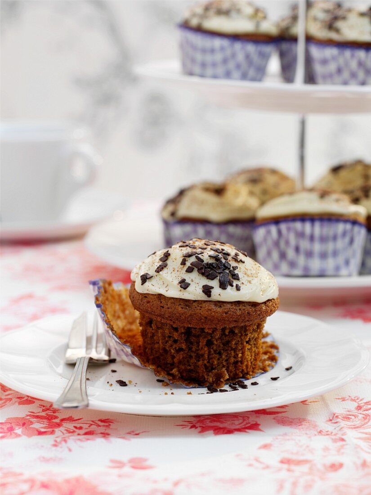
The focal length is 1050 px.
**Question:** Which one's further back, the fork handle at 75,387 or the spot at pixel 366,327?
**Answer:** spot at pixel 366,327

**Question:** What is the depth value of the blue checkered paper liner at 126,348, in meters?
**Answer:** 0.518

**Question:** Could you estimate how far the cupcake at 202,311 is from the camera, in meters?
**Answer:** 0.508

